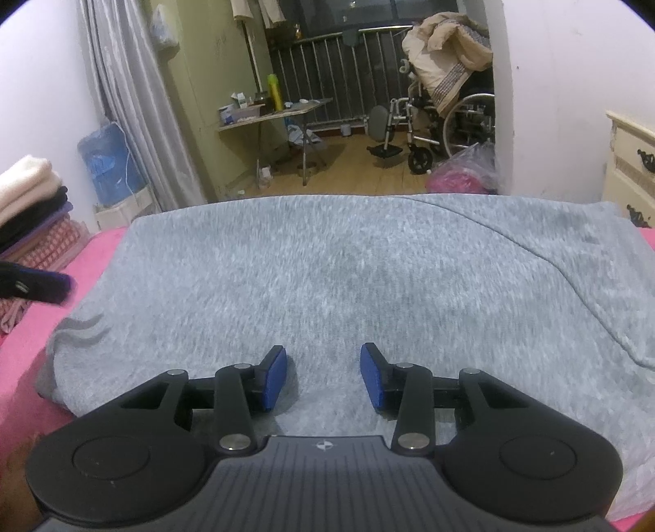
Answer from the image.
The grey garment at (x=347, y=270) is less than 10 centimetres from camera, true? no
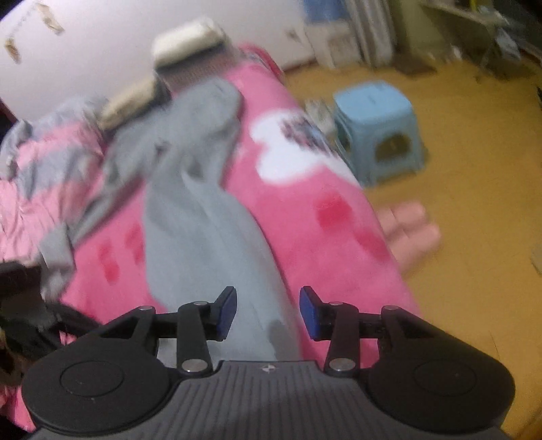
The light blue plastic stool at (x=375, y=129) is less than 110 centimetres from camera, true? yes
